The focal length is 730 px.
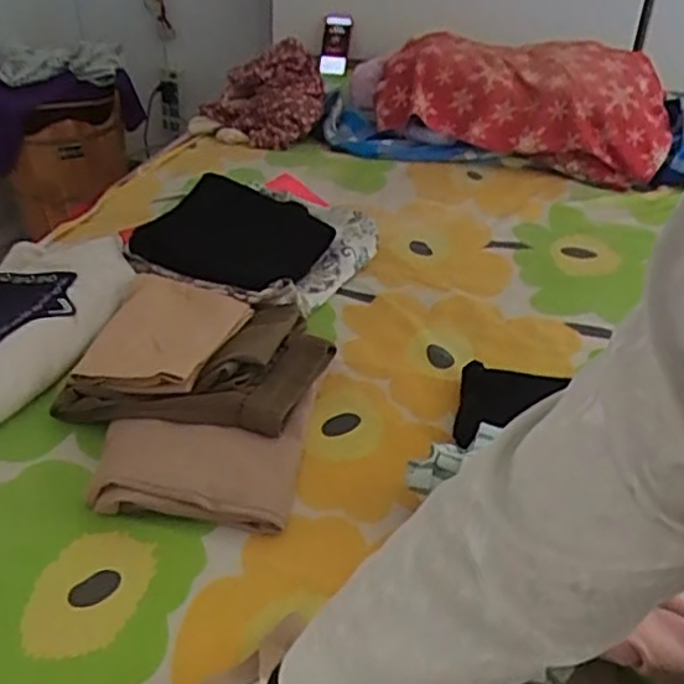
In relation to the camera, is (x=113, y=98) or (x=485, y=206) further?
(x=113, y=98)

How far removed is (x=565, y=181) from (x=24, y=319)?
3.424ft

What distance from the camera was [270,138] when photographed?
157.9 centimetres

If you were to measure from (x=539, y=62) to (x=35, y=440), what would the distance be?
121.5 cm

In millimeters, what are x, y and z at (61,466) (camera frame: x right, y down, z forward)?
(-300, 133, 779)

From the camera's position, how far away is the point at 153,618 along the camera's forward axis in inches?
25.20

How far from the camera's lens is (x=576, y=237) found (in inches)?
49.45

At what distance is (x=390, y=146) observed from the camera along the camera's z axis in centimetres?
154.5

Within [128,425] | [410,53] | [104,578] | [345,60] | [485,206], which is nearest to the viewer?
[104,578]

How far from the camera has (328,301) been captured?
3.504 feet

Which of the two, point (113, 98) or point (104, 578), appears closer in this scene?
point (104, 578)

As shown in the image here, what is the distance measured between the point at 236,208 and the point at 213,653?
68.6cm

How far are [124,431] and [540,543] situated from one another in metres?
0.548

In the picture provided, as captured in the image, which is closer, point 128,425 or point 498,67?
point 128,425

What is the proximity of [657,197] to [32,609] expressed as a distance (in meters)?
1.290

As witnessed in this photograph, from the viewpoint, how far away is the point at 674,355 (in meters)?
0.264

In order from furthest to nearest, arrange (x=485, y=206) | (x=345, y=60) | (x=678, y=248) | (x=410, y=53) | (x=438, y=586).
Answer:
(x=345, y=60), (x=410, y=53), (x=485, y=206), (x=438, y=586), (x=678, y=248)

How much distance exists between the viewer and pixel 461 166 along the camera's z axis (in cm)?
151.0

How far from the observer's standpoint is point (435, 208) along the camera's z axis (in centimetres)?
136.9

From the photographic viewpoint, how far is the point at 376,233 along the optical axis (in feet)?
3.842

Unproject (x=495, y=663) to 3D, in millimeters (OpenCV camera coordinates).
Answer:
(76, 161, 364)

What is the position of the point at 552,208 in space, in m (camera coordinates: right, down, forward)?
(0.397, -0.252, 1.374)

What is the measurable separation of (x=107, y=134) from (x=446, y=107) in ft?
3.456
